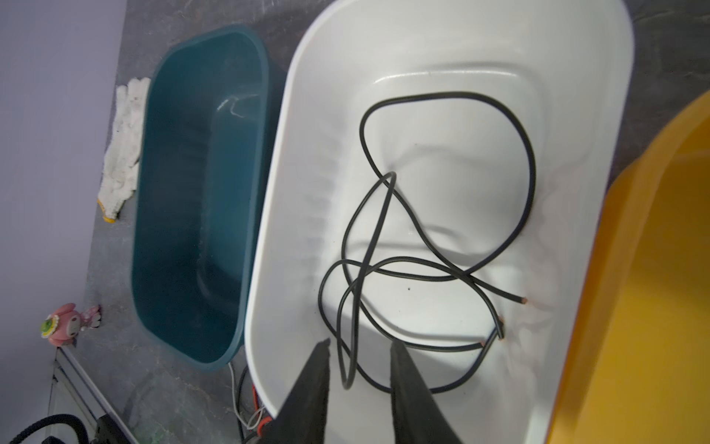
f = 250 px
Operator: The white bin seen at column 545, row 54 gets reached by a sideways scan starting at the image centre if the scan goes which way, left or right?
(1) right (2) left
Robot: (1)
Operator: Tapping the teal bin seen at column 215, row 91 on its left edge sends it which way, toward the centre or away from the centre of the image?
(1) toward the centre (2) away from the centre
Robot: (1)
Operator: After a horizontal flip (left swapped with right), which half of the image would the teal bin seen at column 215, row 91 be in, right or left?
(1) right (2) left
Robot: (1)
